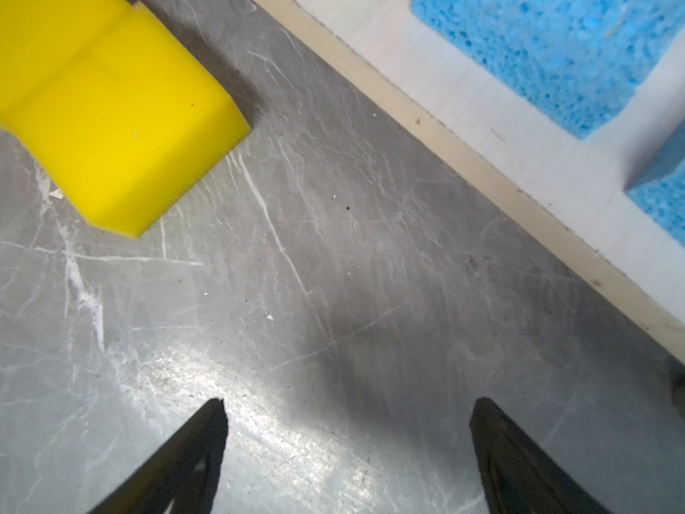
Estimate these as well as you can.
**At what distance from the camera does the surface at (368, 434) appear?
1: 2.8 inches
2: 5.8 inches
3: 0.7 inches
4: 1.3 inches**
2: 5.8 inches

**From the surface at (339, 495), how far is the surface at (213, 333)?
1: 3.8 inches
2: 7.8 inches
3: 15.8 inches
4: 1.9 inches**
1: 3.8 inches

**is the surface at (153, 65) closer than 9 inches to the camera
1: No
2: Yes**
2: Yes

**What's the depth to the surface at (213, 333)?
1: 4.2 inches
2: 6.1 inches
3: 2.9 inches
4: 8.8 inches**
2: 6.1 inches

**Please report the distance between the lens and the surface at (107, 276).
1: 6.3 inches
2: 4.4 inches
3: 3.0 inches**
1: 6.3 inches

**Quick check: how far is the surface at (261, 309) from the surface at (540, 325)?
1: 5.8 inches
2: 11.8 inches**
1: 5.8 inches

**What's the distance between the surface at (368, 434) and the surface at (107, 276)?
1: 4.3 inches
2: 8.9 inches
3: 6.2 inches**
3: 6.2 inches

